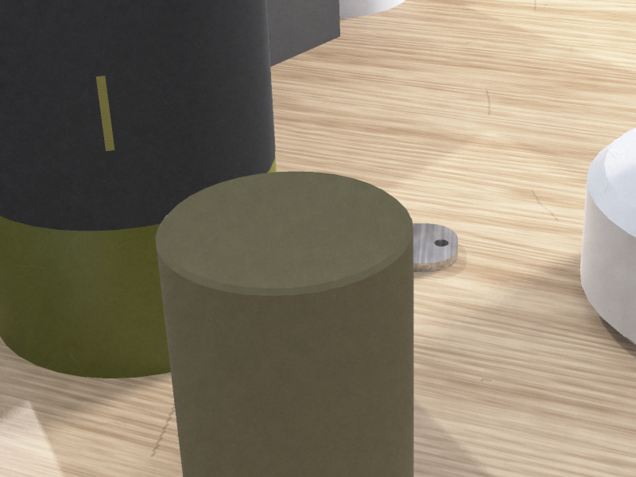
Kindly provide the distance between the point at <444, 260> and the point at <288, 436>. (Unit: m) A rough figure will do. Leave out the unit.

0.16

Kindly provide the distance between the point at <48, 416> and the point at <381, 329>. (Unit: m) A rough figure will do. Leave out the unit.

0.13

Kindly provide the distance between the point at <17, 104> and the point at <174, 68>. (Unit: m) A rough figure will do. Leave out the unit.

0.03

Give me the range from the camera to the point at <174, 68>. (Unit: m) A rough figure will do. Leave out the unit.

0.26

